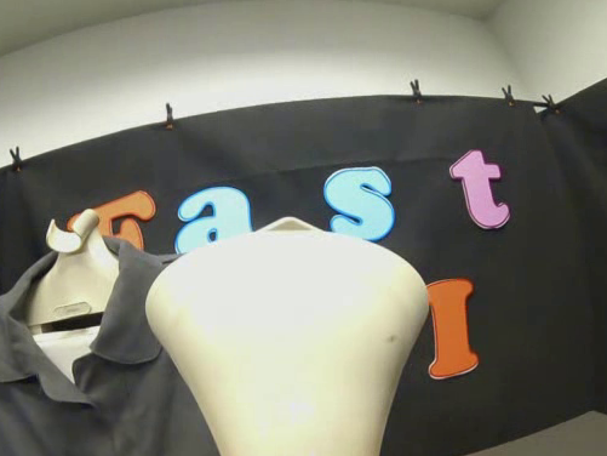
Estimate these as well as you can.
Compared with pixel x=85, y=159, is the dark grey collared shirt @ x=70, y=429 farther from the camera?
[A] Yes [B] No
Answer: [B] No
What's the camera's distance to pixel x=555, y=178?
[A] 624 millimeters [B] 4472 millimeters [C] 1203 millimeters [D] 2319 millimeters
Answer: [C] 1203 millimeters
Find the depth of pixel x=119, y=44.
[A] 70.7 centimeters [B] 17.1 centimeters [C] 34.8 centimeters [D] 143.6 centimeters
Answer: [D] 143.6 centimeters
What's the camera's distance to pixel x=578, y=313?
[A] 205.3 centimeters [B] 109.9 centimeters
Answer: [B] 109.9 centimeters
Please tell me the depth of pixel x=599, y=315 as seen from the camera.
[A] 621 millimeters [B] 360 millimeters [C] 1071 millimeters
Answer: [C] 1071 millimeters
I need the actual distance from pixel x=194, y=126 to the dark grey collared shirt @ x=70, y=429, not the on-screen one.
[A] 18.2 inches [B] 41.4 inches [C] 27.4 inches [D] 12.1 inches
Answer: [B] 41.4 inches
